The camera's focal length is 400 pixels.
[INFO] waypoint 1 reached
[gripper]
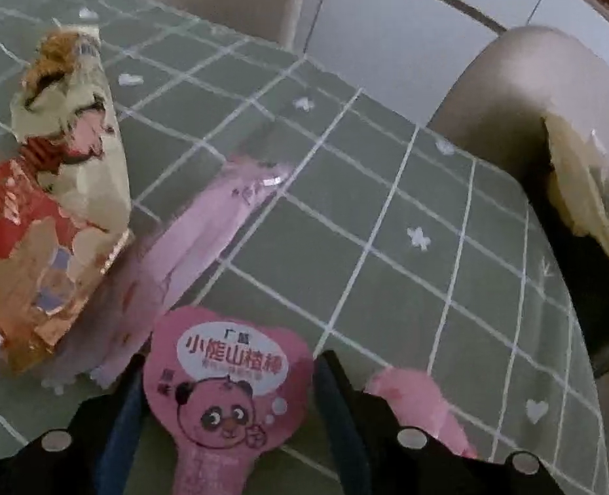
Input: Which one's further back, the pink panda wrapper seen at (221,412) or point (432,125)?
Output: point (432,125)
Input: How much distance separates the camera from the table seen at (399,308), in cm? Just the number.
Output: 17.5
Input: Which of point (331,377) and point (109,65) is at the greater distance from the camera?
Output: point (109,65)
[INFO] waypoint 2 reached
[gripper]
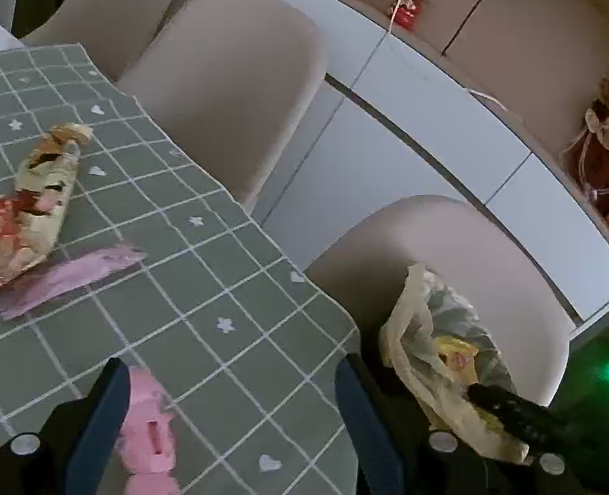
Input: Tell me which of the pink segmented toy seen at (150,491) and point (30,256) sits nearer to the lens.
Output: pink segmented toy seen at (150,491)
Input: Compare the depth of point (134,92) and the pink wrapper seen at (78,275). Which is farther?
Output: point (134,92)
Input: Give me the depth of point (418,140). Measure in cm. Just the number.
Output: 90.0
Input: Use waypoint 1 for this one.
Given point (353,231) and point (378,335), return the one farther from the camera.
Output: point (353,231)
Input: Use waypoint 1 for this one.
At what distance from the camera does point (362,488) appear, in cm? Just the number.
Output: 7.4
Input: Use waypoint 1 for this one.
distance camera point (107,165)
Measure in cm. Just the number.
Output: 13.3
